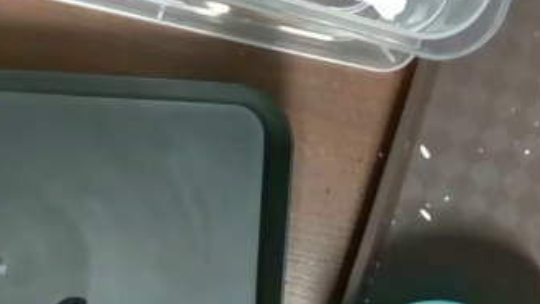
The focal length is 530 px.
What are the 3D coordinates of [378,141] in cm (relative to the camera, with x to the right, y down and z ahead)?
(5.4, -0.5, 26.1)

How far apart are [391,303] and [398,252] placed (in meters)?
0.03

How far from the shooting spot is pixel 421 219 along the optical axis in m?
0.26

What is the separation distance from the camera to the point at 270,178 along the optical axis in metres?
0.26

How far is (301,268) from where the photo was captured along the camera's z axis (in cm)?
26.5

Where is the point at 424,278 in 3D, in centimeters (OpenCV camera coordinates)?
(7.7, 6.3, 26.6)

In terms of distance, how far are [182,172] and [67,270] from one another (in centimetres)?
7.3

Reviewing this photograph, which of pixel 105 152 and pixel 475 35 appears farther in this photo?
pixel 105 152

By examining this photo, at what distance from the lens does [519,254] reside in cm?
26.8

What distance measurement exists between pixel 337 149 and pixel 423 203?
5.0cm

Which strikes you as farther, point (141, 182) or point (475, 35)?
point (141, 182)

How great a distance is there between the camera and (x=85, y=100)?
0.25 meters

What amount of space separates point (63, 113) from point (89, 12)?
4.9 centimetres

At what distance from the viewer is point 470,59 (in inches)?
10.08

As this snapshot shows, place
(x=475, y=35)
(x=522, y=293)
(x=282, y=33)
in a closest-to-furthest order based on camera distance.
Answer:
1. (x=475, y=35)
2. (x=282, y=33)
3. (x=522, y=293)

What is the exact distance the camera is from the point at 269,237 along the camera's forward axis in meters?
0.26

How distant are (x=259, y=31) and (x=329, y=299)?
0.14 m

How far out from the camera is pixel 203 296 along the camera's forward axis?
26.2 centimetres

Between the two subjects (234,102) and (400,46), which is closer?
(400,46)

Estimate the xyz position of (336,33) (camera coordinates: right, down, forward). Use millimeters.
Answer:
(31, -55, 246)

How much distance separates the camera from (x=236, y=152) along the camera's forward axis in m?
0.26

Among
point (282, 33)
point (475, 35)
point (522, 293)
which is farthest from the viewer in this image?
point (522, 293)

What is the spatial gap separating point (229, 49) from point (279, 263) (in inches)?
4.19
